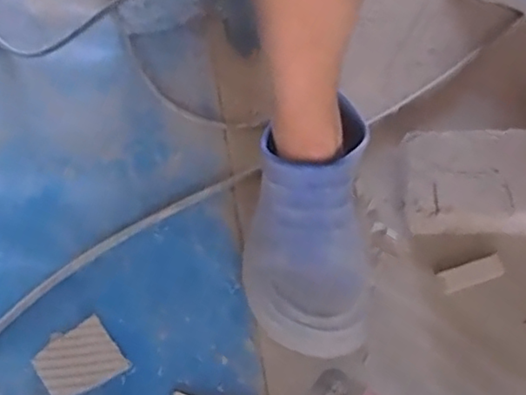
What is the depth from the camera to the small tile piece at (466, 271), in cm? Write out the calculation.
Edge pixels: (441, 284), (502, 263)
Actual size across the line of sight ≈ 6.2 cm
Size in pixels = sqrt((502 - 441)^2 + (284 - 263)^2) = 65 px
Focal length ≈ 600 px
Depth = focal length * actual size / size in pixels = 600 * 6.2 / 65 = 57.2 cm
